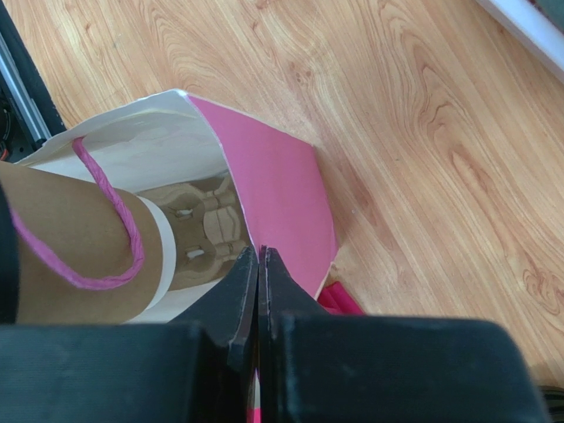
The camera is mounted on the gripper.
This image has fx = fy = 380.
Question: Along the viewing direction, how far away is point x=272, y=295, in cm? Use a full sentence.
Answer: Point x=272, y=295 has a depth from the camera of 9.3 cm.

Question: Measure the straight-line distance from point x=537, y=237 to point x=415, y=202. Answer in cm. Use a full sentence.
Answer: As the crow flies, point x=537, y=237 to point x=415, y=202 is 10.8 cm.

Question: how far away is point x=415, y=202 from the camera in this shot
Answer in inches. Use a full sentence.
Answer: From the lens, point x=415, y=202 is about 14.7 in away.

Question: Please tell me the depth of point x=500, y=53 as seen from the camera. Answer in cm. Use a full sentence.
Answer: The camera sees point x=500, y=53 at a depth of 34.9 cm.

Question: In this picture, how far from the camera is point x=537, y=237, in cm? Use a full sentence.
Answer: Looking through the camera, point x=537, y=237 is about 35.3 cm away.

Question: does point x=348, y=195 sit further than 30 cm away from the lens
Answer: yes

